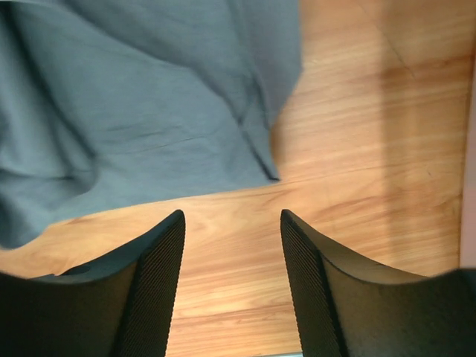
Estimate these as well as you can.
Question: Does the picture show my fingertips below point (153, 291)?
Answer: Nope.

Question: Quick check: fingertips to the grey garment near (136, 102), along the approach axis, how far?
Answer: Around 9.0 cm.

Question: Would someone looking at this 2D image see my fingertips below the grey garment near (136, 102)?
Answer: Yep.

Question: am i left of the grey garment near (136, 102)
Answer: Nope.

